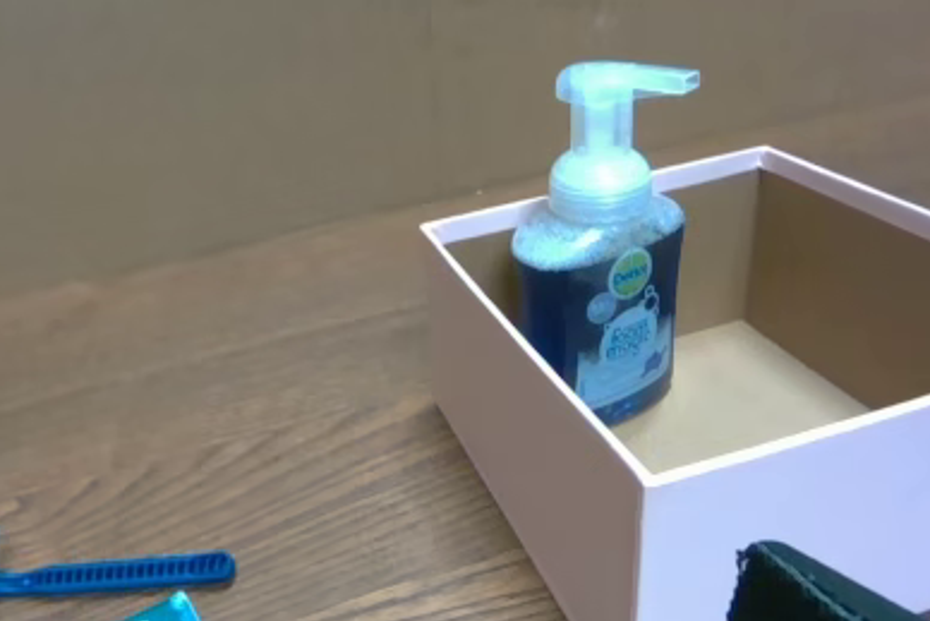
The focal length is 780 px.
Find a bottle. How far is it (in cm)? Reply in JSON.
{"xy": [598, 240], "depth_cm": 31.7}
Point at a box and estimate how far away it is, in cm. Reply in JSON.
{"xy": [885, 425], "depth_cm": 20.9}
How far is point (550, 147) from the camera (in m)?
0.660
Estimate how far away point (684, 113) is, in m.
0.680
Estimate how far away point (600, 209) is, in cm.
31.6
